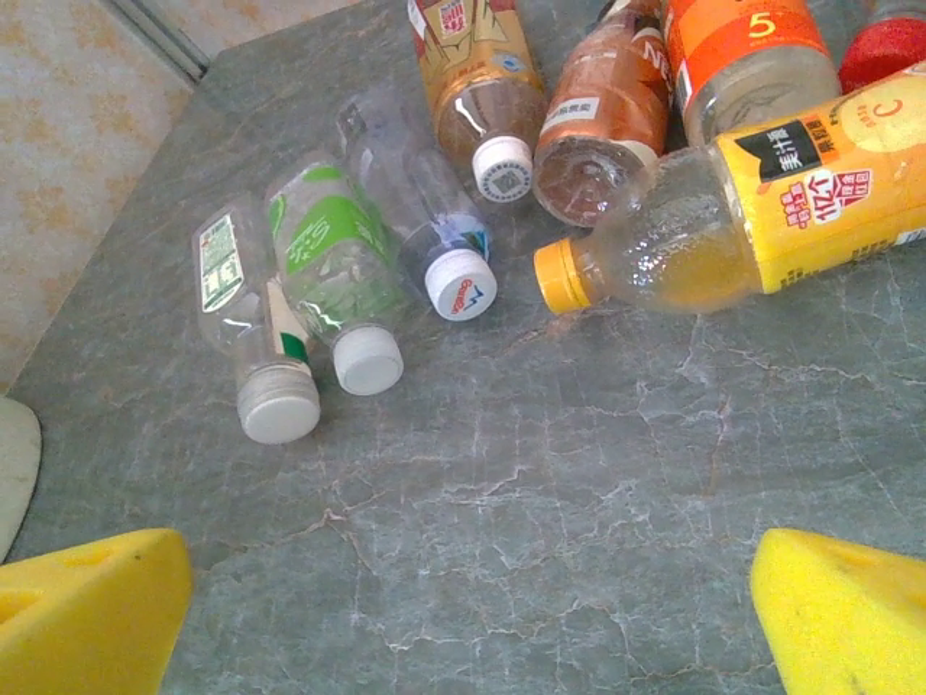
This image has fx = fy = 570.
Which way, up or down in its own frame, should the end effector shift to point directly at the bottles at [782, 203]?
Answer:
The gripper should go up.
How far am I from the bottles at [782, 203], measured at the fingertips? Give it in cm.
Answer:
I estimate 16.0 centimetres.
